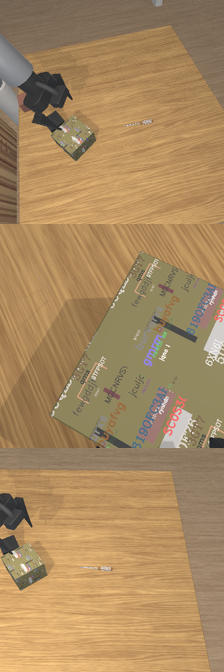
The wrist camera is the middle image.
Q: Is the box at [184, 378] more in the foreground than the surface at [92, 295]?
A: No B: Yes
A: B
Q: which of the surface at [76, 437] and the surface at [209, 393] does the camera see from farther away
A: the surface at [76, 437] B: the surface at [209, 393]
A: A
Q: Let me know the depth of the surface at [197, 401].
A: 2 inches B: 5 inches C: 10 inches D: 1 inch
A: B
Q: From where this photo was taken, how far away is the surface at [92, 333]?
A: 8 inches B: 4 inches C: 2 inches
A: A
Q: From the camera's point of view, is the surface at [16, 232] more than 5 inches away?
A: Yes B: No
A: A
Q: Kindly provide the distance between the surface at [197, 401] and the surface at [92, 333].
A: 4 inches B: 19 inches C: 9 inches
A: A
